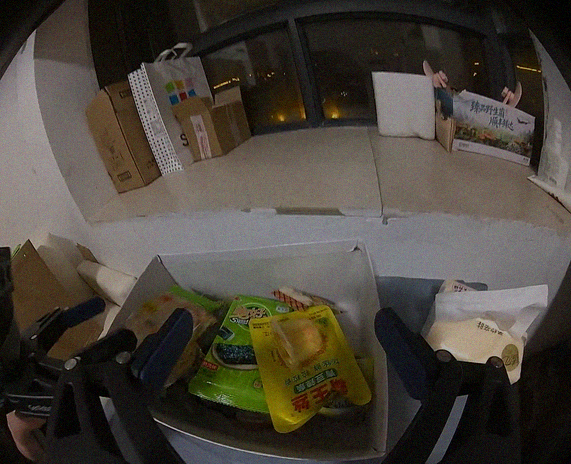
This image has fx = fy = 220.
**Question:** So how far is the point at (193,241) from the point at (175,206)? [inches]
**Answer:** 3.2 inches

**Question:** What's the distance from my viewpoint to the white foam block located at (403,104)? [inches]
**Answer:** 15.8 inches

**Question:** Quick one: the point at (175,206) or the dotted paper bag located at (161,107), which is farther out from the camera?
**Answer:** The dotted paper bag located at (161,107)

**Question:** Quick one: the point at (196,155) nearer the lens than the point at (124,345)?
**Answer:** No

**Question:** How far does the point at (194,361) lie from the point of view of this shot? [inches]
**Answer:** 7.4 inches

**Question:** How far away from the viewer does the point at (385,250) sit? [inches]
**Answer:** 11.1 inches

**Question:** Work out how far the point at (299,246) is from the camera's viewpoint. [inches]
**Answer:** 9.6 inches

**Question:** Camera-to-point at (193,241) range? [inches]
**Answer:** 15.9 inches

